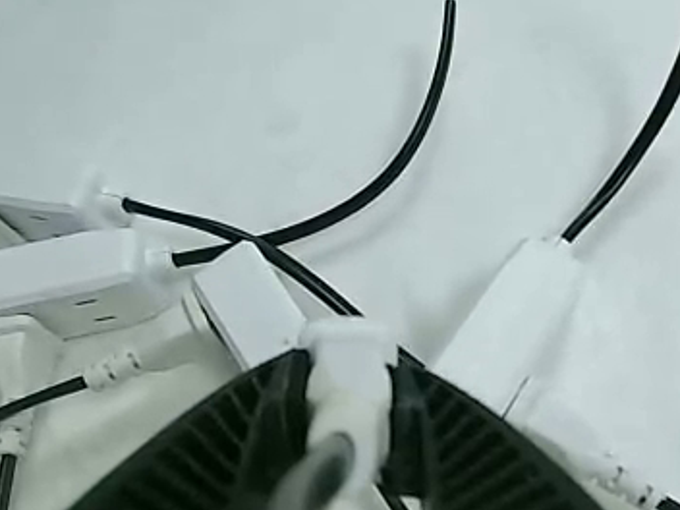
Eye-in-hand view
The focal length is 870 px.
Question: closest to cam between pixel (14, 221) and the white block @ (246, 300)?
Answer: The closer one is the white block @ (246, 300).

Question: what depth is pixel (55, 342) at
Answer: Close to 10.1 inches.

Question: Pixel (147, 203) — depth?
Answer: Roughly 11.6 inches.

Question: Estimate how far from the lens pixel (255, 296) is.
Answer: About 8.8 inches from the camera.

